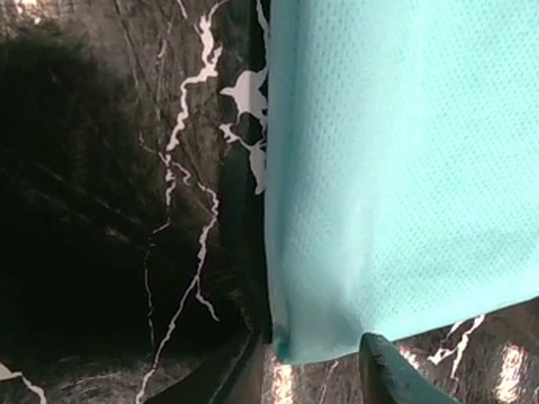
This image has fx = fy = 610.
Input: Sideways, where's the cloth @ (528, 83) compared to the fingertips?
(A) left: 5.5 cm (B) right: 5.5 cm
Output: B
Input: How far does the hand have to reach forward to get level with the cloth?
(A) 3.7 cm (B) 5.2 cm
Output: B
